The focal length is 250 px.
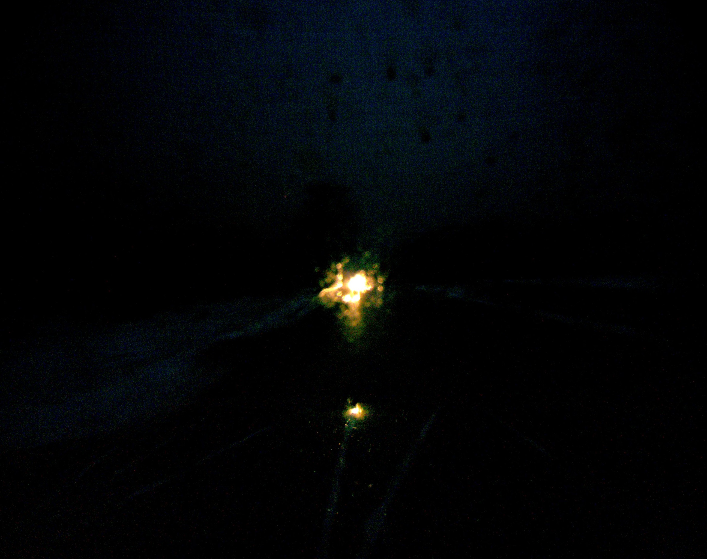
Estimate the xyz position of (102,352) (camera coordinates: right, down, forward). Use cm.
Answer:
(-794, 221, 782)

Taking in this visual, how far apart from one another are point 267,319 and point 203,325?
2.98 m

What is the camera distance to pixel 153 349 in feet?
25.8

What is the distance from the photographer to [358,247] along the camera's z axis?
37.7 metres

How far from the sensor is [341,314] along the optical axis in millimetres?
11651

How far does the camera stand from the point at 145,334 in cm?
1071

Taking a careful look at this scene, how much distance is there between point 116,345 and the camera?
875 centimetres

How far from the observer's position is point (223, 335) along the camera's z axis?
338 inches

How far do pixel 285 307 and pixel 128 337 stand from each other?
796 cm

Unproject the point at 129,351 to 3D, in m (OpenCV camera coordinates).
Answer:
(-6.92, 2.14, 7.62)

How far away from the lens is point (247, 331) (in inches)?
359

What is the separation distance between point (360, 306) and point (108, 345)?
34.6ft

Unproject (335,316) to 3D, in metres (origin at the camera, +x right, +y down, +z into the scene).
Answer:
(-0.85, 1.51, 11.12)

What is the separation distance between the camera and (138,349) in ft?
25.9

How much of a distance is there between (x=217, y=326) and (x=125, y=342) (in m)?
3.06

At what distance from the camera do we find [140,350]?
7.81 metres
